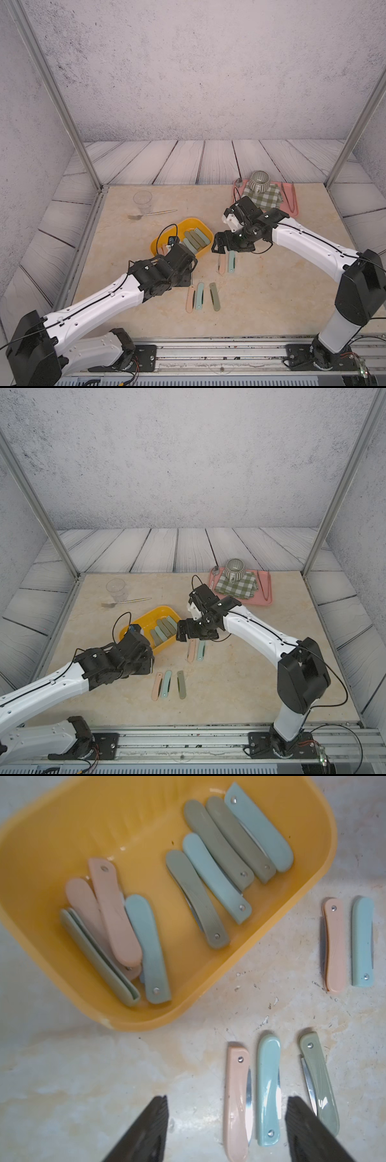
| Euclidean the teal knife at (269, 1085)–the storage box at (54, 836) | 262 mm. |
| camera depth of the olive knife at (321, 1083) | 200 mm. |
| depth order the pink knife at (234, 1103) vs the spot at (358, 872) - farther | The spot at (358, 872). |
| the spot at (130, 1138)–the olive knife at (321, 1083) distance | 206 mm. |
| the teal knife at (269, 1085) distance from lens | 195 mm. |
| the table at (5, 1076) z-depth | 195 mm. |
